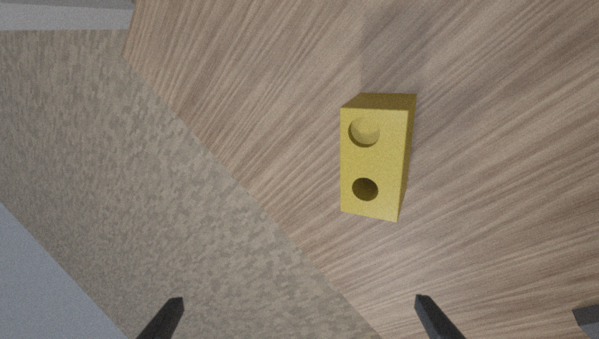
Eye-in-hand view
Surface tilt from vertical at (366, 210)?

90°

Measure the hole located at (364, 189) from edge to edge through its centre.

0.02 meters

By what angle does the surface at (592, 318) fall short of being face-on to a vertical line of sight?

90°

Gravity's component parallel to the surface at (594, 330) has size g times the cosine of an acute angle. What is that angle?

90°

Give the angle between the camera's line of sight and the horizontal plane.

54°

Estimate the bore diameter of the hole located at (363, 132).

0.02 meters

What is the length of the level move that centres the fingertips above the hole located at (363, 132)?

0.03 meters

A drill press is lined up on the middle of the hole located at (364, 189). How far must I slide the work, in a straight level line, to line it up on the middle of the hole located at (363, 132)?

0.04 meters

